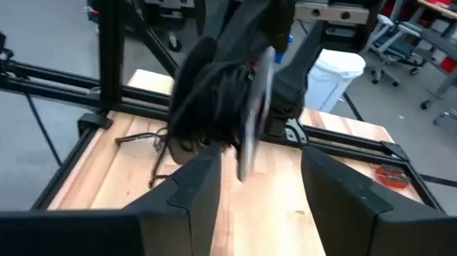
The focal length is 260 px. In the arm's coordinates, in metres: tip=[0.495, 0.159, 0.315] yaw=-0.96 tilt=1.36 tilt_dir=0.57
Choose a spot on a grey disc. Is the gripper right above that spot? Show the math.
Grey disc: at (252, 122)
Where the gripper would land: below the image
Offset right in the image: about -0.004 m
Offset up in the image: about 0.020 m
Image right, in the arm's axes = (cos(yaw), sin(yaw)) = (cos(-0.96), sin(-0.96)) = (0.574, -0.819)
Image up, in the arm's axes = (-sin(yaw), cos(yaw)) = (0.819, 0.574)
Move = offset right * image right + offset up * image up = -0.004 * (0.574, -0.819) + 0.020 * (0.819, 0.574) = (0.014, 0.015) m
New position = tip + move = (0.495, 0.159) + (0.014, 0.015) = (0.509, 0.174) m
Distance to move = sqrt(0.014^2 + 0.015^2) = 0.021 m
Lined up (within 0.02 m)? 0.021 >= 0.02, so no
